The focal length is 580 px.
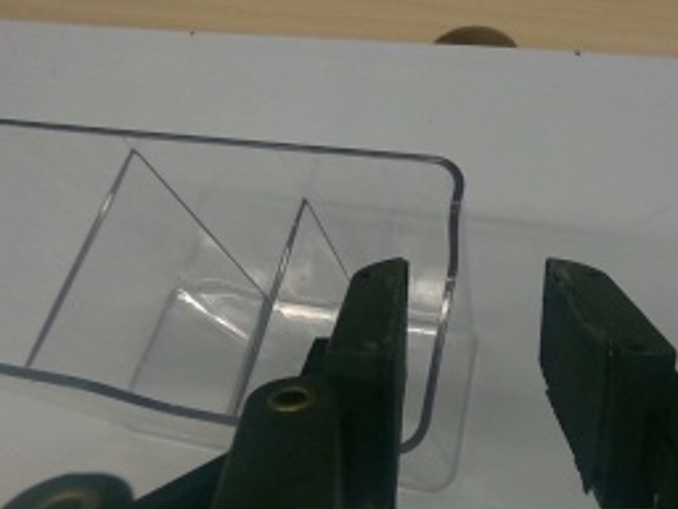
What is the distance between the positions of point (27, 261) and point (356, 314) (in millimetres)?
236

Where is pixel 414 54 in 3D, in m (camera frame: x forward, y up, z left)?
(0.281, 0.098, -0.038)

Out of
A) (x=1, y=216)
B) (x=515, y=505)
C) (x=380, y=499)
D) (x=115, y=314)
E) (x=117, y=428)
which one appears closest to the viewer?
(x=380, y=499)

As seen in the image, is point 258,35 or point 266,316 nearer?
point 266,316

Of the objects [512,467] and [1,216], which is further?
[1,216]

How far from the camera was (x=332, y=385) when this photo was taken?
7.5 cm

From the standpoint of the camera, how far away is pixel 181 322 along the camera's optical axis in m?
0.24

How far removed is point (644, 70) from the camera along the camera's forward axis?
9.56 inches

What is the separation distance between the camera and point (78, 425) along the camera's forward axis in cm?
23.3

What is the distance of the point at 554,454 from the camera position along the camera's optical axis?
0.18 meters

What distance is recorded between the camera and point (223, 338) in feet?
0.77

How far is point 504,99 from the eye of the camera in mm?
254

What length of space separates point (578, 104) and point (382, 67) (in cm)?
9.5

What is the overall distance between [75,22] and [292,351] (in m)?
0.29

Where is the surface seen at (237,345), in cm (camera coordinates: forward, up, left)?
(23.1, -3.6, 3.8)

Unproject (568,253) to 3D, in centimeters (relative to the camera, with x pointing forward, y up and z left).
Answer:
(21.3, 0.1, -8.9)

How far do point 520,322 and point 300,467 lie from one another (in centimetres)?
16.1

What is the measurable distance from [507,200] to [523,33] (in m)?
0.12

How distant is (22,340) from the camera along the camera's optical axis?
10.20 inches

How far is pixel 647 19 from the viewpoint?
0.28 m

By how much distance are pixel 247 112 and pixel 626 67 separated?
0.585 ft

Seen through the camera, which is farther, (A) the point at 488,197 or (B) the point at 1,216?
(B) the point at 1,216

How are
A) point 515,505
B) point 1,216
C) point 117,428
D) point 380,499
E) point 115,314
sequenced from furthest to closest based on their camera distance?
1. point 1,216
2. point 115,314
3. point 117,428
4. point 515,505
5. point 380,499
